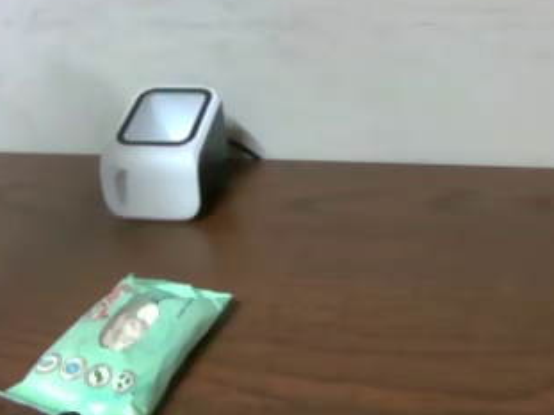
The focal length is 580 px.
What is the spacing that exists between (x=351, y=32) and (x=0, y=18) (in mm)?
348

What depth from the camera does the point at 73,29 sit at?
0.616 metres

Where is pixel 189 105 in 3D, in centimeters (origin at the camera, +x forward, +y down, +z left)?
(54.7, -9.0, 7.5)

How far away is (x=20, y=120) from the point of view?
26.89 inches

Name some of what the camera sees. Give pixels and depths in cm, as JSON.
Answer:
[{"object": "packet", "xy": [116, 358], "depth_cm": 32.9}, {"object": "scanner", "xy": [168, 152], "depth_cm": 50.3}]

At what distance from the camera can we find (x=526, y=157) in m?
0.551

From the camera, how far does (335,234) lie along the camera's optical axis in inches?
18.82

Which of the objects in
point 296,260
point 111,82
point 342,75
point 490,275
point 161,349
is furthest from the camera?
point 111,82

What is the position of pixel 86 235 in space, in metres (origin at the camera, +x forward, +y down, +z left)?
(0.519, 0.025, 0.157)

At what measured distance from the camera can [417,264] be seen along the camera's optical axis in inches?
16.66

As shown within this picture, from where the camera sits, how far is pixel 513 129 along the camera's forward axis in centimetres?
54.2

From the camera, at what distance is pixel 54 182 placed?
24.69 inches

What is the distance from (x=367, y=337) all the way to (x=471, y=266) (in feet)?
0.360

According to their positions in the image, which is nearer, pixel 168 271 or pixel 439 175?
pixel 168 271

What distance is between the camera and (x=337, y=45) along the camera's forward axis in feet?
1.812

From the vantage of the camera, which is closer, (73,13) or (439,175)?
(439,175)

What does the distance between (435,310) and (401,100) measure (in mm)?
256

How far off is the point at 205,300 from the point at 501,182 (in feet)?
1.033
